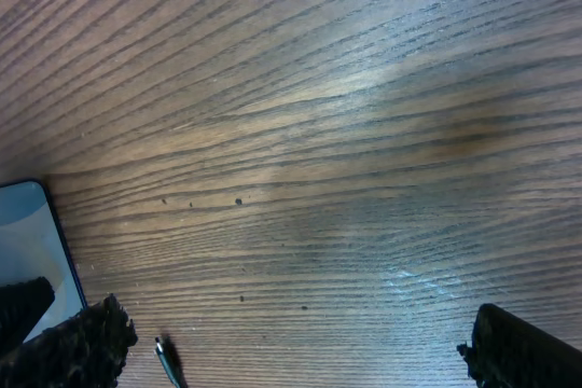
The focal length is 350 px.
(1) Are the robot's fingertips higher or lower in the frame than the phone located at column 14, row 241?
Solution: Lower
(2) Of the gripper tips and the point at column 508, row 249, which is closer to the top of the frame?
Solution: The point at column 508, row 249
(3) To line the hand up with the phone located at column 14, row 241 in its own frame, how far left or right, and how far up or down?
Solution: Left 6.8 inches / down 1.6 inches
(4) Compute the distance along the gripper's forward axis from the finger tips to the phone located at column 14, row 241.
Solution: About 4.0 inches
